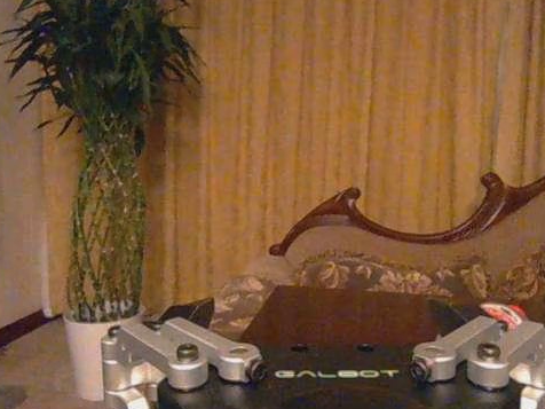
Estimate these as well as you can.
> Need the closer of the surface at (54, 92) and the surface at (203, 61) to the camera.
surface at (54, 92)
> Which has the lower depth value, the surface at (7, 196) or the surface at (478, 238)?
surface at (478, 238)
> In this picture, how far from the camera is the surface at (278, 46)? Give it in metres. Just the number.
2.38
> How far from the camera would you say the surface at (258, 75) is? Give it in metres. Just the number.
2.42
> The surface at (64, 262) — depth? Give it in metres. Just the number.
2.68
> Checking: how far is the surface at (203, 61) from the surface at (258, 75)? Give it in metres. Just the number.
0.30
